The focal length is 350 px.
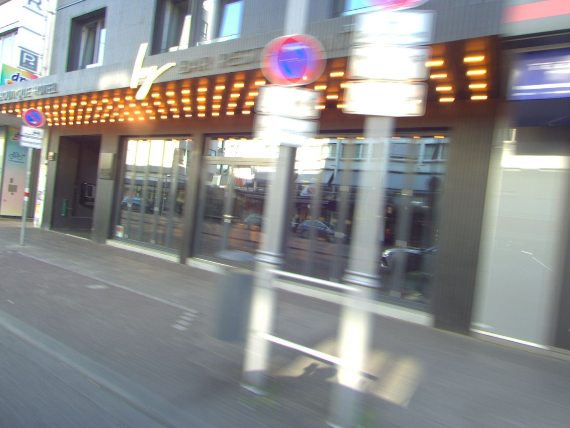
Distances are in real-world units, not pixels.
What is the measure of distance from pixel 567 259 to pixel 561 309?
65 cm

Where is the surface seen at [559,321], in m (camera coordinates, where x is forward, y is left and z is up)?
(4.54, -3.63, -1.37)

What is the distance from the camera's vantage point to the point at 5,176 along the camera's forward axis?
1341 cm

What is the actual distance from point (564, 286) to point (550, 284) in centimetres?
15

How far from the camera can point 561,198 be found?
4.65 meters

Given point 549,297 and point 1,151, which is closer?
point 549,297

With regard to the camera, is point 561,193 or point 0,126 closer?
point 561,193

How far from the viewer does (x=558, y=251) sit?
4618mm

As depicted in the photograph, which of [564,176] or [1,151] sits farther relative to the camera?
[1,151]

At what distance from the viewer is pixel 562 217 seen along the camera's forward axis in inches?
182

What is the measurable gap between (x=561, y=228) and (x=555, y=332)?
4.33 feet

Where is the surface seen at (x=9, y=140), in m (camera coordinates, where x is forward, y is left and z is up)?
(13.53, 10.38, 2.64)

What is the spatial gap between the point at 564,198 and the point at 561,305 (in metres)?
1.36

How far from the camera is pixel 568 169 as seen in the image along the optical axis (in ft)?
15.2

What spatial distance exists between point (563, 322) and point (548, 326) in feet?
0.56

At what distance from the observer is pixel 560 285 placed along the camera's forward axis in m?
4.59

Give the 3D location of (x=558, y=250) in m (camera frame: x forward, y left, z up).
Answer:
(4.62, -3.65, -0.47)

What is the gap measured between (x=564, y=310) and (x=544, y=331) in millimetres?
357

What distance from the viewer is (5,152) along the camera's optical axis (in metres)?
13.8

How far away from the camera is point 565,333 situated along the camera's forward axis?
4.52 m

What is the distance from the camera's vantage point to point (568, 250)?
15.0 feet
